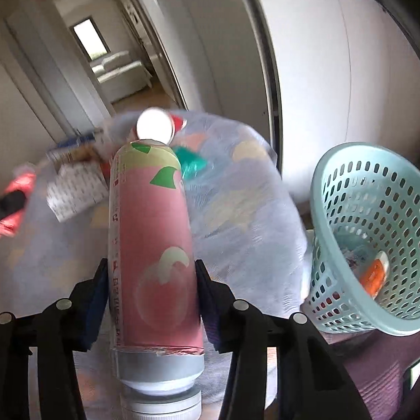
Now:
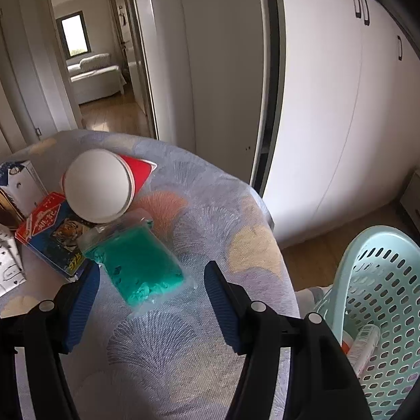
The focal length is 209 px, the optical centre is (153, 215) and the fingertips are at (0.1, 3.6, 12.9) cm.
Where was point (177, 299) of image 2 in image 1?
[204, 176]
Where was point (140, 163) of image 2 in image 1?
[177, 119]
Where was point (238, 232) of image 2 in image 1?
[237, 144]
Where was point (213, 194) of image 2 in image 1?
[222, 130]
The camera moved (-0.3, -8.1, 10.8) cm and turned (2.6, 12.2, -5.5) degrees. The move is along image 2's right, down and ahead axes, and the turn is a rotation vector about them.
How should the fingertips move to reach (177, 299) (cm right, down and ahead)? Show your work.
Match in image 1: (204, 176)
Lens distortion: small
With the camera's turn undone = (204, 176) rotated by (-2.6, -12.2, 5.5) degrees = (161, 190)
Shift in y = 190 − 299 = -109 px
Pixels from centre = 190 − 215 = -25 px
Depth = (focal length × move down − pixels from centre × move ahead) ÷ shift = (209 × (-8.1) − (-25) × 10.8) ÷ (-109) = (-1692.9 − (-270)) ÷ (-109) = -1422.9 ÷ (-109) = 13.1 cm
Right of the camera ≈ 1.6 cm
Down from the camera ≈ 5.6 cm
From the fingertips = (right, down, depth) − fingertips = (1.6, 5.6, 13.1) − (0.1, 3.6, 12.9) = (1.5, 2.0, 0.2) cm
Between the fingers? no
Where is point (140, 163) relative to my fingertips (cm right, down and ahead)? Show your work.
Match in image 1: (177, 119)
Lens distortion: too large to triangulate
Estimated depth ≈ 16.2 cm
Right of the camera = (x − centre x) × depth ÷ focal length = (140 − 153) × 16.2 ÷ 209 = -1.0 cm
Down from the camera = (y − centre y) × depth ÷ focal length = (163 − 215) × 16.2 ÷ 209 = -4.0 cm
From the fingertips = (right, down, depth) − fingertips = (-1.0, -4.0, 16.2) − (0.1, 3.6, 12.9) = (-1.1, -7.6, 3.3) cm
Between the fingers? no
